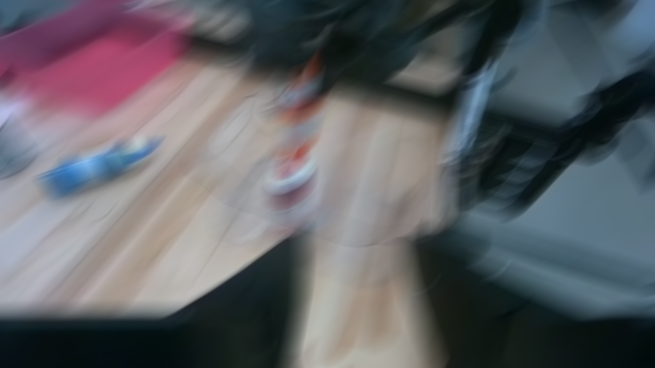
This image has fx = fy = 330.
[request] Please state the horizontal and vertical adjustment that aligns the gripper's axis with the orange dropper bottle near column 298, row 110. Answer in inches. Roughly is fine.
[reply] 2 inches left, 0 inches up
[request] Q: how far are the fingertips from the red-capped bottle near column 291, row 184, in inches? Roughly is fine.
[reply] Roughly 9 inches
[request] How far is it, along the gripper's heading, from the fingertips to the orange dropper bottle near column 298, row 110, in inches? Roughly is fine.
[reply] Roughly 10 inches
